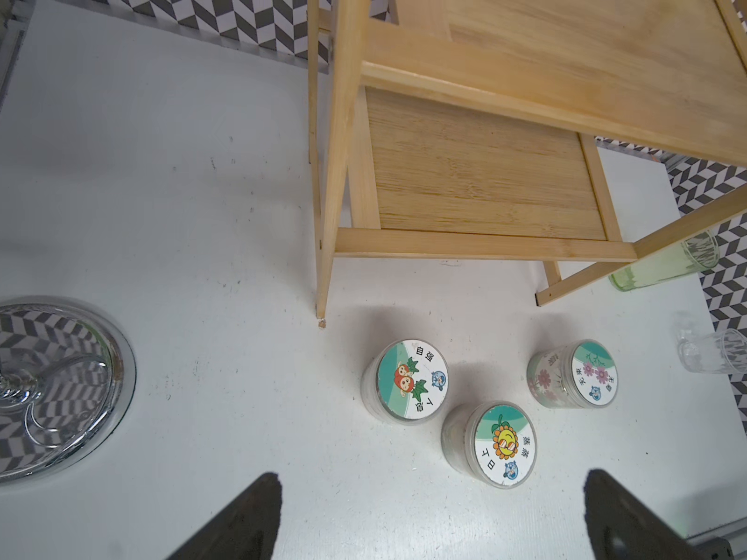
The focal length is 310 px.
Query: How distant is the flower lid at (x=411, y=378) from the gripper fingertips, in centimetres?
Result: roughly 22.5 cm
